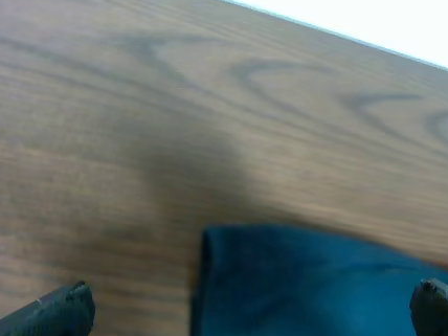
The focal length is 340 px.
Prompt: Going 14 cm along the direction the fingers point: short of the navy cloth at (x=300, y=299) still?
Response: No

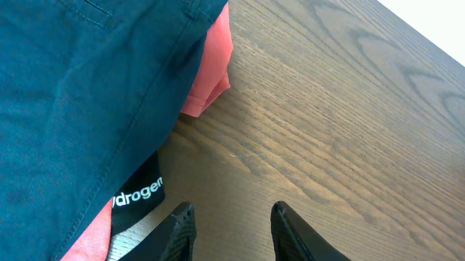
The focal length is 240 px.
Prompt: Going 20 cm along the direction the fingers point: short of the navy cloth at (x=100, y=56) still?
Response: No

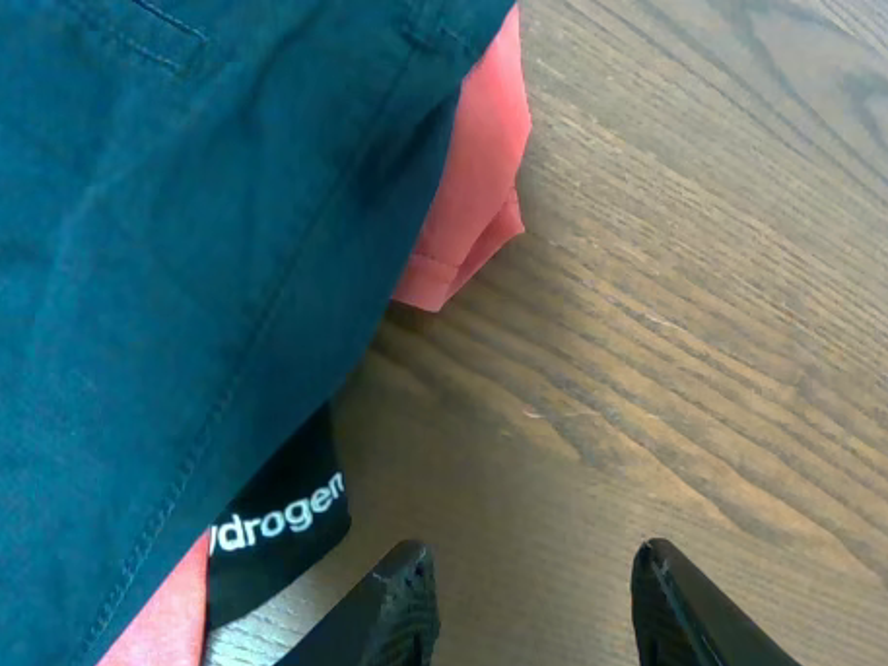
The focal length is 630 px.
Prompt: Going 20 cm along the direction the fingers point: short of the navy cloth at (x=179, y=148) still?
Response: No

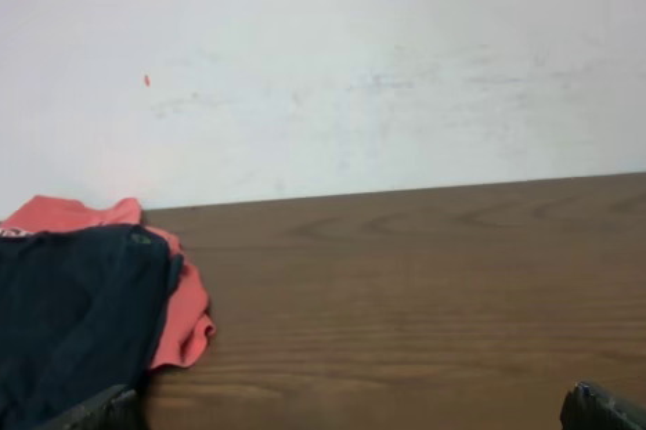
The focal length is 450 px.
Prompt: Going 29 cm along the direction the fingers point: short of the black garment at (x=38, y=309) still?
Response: No

